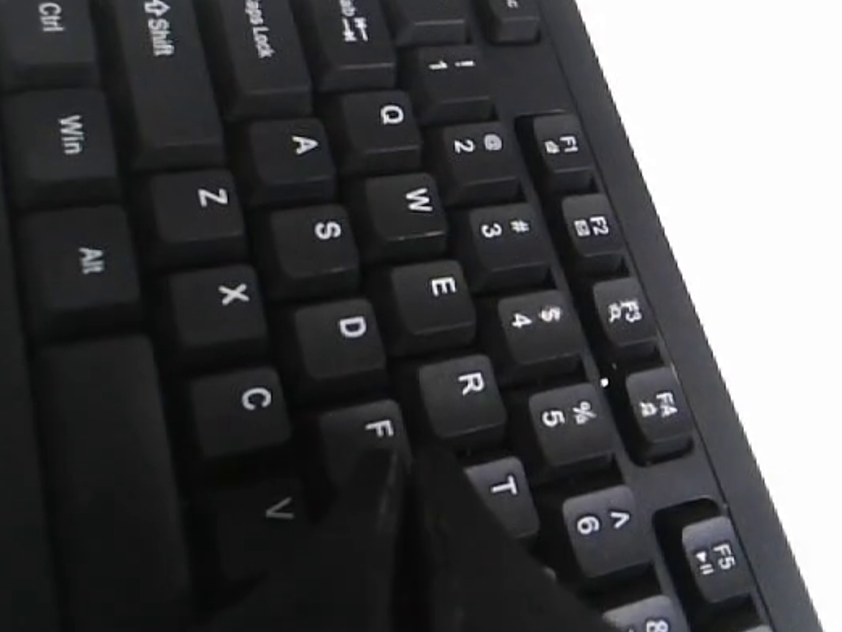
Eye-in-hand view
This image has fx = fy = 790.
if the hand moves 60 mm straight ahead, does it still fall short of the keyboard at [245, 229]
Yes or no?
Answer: No.
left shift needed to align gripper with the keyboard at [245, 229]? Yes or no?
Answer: Yes.
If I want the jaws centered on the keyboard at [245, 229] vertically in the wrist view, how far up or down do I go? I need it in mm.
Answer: 39 up
